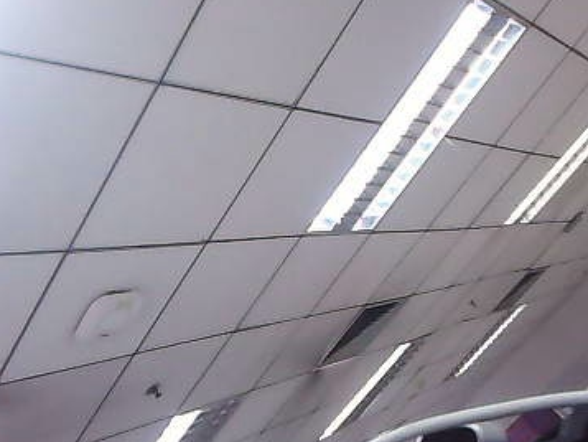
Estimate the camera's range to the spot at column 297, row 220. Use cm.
298.1cm
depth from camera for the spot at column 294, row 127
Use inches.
99.3in
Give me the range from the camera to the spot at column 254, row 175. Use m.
2.576m
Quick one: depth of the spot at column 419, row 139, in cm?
318.0cm
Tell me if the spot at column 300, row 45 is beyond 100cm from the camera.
yep
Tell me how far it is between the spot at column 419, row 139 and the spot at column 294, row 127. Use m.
0.846m
